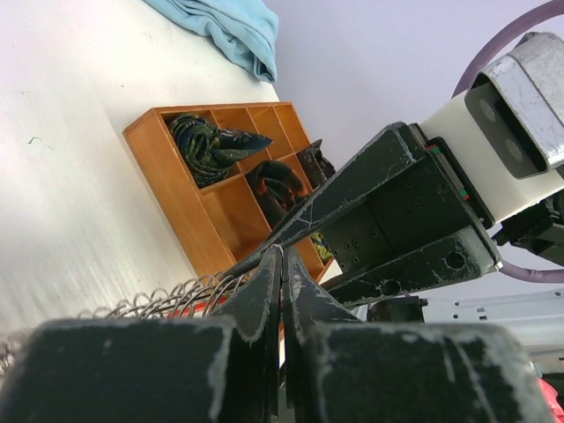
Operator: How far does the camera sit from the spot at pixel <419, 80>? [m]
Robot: approx. 0.640 m
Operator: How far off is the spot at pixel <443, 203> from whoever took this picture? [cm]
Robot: approx. 15.5 cm
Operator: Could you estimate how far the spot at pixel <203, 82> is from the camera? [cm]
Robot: approx. 49.0 cm
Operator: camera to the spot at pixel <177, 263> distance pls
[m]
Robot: approx. 0.336 m
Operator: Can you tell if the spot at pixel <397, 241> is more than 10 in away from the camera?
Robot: no
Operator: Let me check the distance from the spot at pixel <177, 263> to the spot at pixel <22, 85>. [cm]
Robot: approx. 19.4 cm
